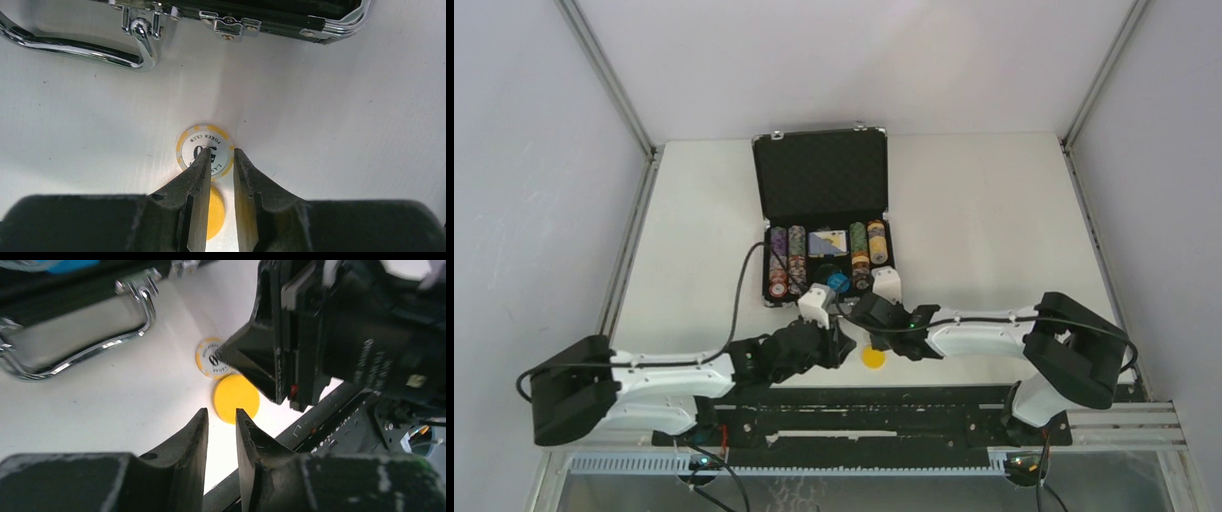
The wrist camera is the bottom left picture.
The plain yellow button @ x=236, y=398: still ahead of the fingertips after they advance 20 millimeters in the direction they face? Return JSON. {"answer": true}
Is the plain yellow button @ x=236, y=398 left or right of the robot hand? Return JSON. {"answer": "right"}
